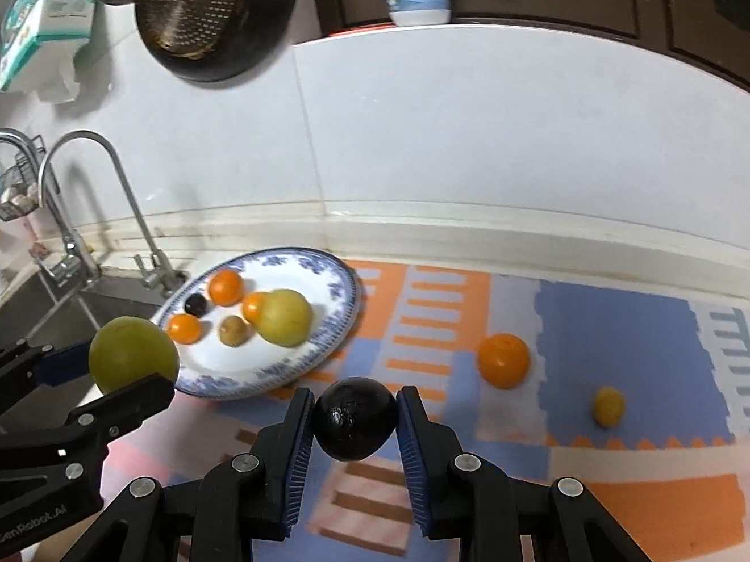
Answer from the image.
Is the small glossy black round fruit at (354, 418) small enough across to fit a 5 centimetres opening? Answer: yes
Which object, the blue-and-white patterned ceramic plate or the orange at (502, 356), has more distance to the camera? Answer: the blue-and-white patterned ceramic plate
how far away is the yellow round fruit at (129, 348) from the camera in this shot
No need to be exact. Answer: ~14 centimetres
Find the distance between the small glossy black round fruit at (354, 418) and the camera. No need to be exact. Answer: ~10 centimetres
